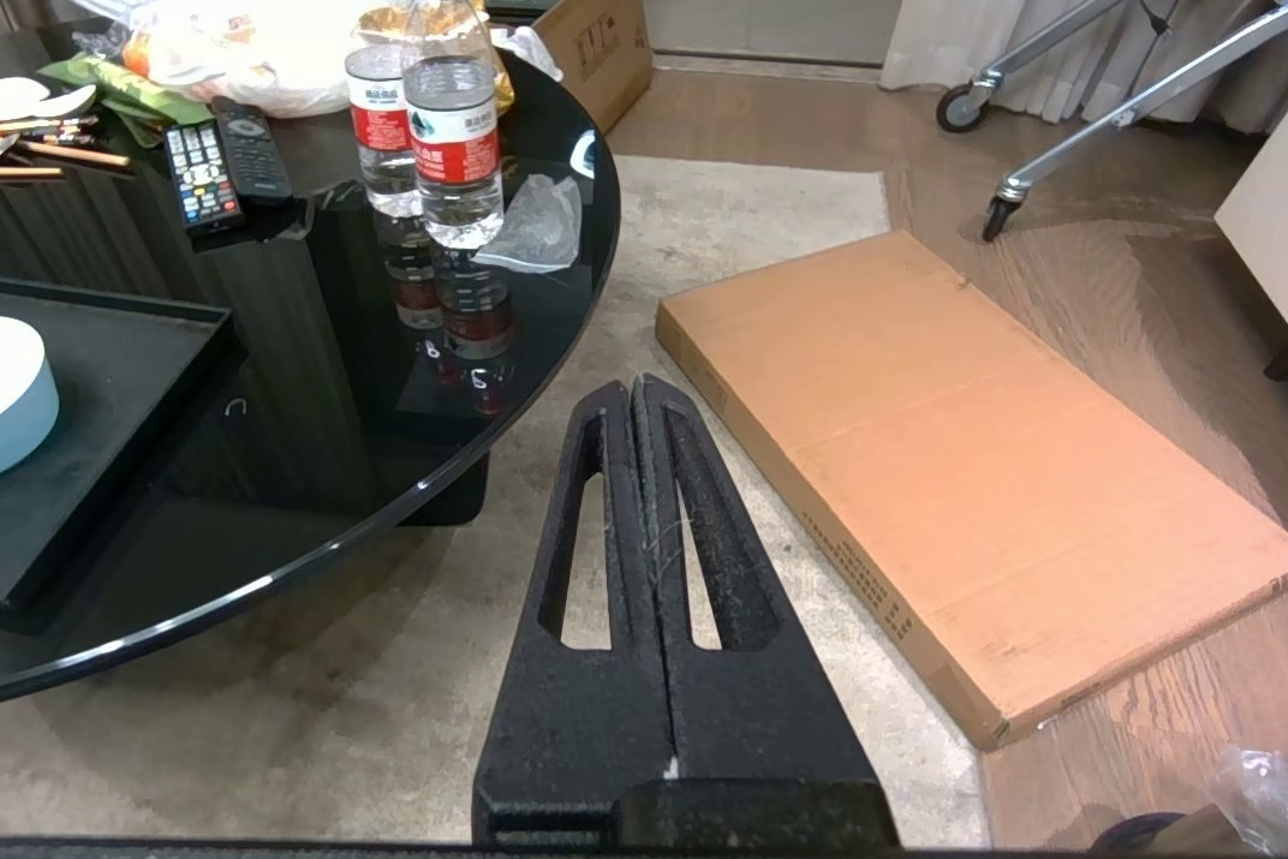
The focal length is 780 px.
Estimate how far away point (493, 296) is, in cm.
58.7
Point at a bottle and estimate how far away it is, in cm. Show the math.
Location: (447, 79)
Endpoints: (409, 127), (496, 121)
Size in the image = √((496 - 409)² + (127 - 121)²) = 87 px
Real size ≈ 6.3 cm
Distance = focal length · real size / size in the image = 780 · 6.3 / 87 = 56.5 cm
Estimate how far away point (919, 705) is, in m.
0.802
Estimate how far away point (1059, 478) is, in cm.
90.6
